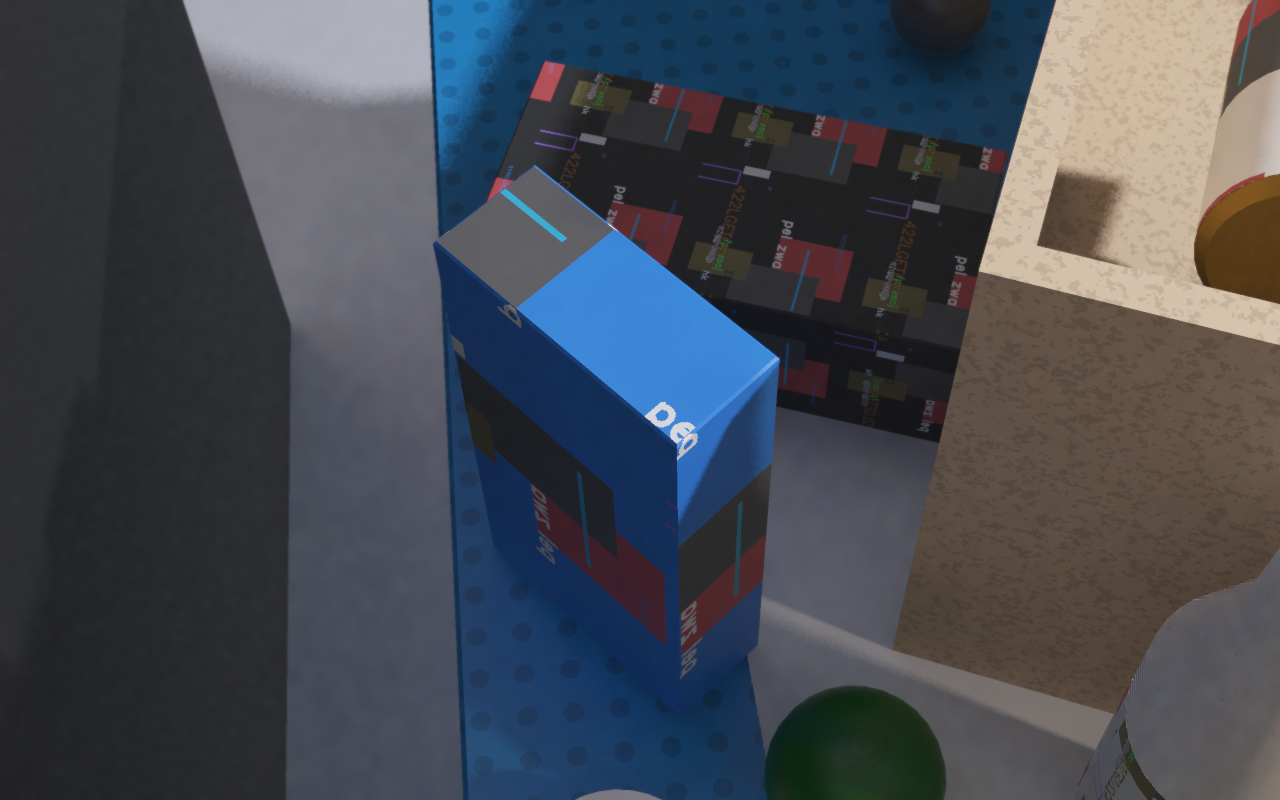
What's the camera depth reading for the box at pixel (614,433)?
48.0 centimeters
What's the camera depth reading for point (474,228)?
49.2 centimeters
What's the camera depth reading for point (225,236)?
126.2 centimeters
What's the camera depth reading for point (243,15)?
170.4 centimeters
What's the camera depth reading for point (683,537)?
49.8 centimeters
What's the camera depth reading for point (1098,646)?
56.8 centimeters
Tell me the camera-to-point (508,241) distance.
48.9 centimeters
